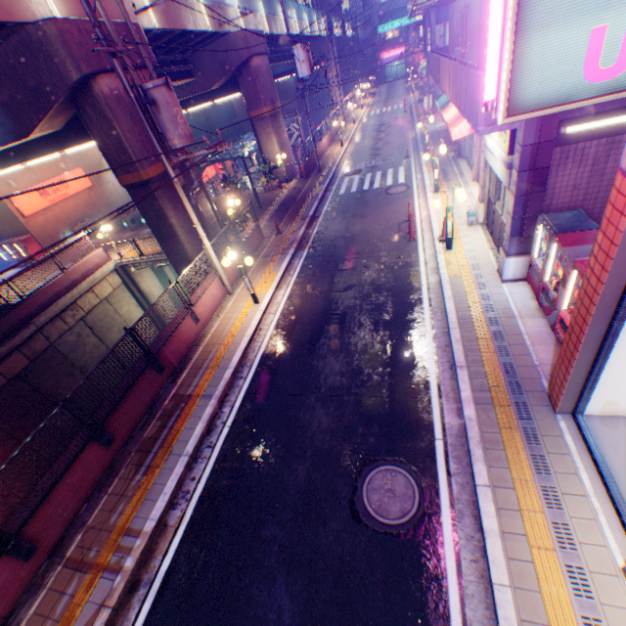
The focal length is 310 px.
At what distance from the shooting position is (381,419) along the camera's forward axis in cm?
728

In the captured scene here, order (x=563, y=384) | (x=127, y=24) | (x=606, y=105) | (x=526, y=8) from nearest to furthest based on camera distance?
(x=526, y=8), (x=563, y=384), (x=606, y=105), (x=127, y=24)

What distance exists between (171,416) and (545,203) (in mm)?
11454

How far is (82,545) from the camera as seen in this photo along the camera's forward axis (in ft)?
21.4

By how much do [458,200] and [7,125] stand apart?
15.4 meters

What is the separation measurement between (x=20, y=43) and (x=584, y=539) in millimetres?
17248

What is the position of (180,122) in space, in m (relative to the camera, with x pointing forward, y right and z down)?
(8.97, -3.80, -5.45)

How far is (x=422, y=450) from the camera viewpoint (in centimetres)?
651

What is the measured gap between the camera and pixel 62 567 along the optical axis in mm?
6289

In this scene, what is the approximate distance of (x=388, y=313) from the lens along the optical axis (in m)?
10.1

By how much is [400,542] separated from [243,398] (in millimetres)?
5129

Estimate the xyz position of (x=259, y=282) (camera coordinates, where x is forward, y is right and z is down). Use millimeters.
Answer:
(13367, -2277, -1316)

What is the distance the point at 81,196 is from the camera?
86.7ft

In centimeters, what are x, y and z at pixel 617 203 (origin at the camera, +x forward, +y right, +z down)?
(389, 379, -136)

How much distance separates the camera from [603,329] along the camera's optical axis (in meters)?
4.79

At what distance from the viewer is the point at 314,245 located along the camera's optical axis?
604 inches

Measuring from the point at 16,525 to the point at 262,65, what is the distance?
85.4ft

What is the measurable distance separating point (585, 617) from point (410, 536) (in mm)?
2311

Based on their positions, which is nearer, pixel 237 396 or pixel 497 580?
pixel 497 580

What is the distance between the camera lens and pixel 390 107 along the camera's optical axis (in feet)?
140

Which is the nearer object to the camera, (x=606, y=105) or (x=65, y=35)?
(x=606, y=105)

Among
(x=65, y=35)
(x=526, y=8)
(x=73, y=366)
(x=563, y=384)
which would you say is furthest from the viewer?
(x=73, y=366)
